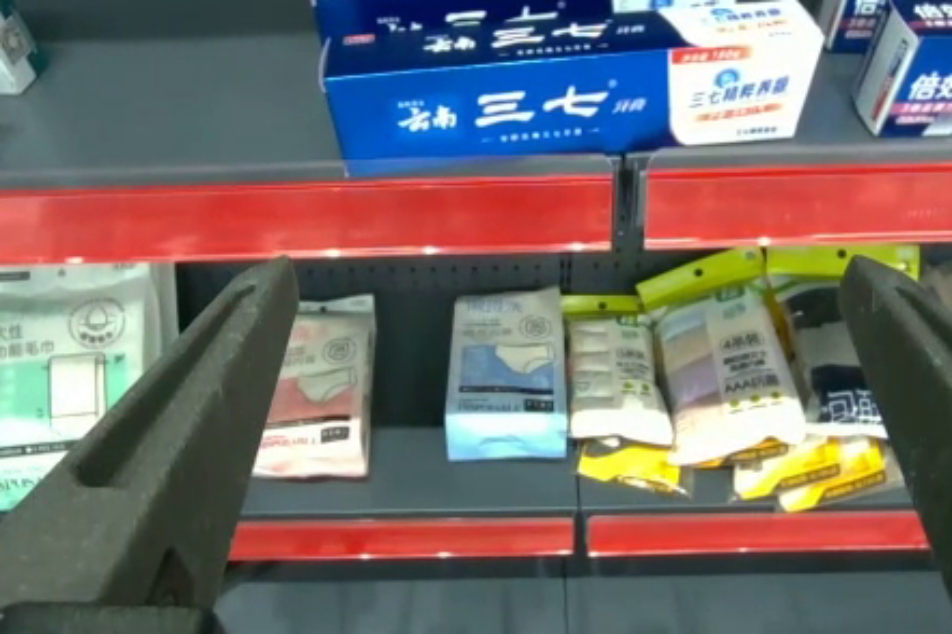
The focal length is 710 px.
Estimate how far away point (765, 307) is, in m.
0.707
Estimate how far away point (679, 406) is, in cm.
66.3
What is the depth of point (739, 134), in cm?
32.9
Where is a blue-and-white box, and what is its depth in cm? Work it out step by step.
Position in the image: (681, 76)
Endpoints: (330, 107), (813, 66)
Apparent span = √((813 − 330)² + (107 − 66)²) = 485 px
Real span ≈ 21.0 cm
Distance = focal length × real span ÷ apparent span = 710 × 21.0 ÷ 485 = 30.7 cm
